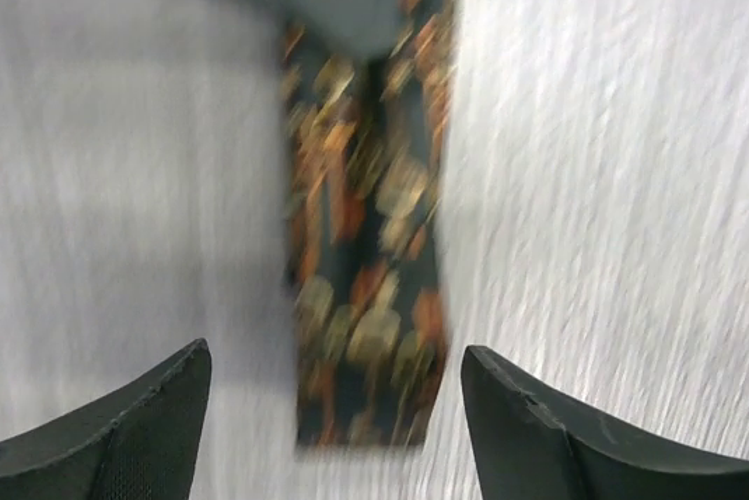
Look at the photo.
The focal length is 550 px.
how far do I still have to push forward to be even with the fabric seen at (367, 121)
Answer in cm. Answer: 3.3 centimeters
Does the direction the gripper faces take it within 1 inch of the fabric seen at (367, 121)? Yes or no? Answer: No
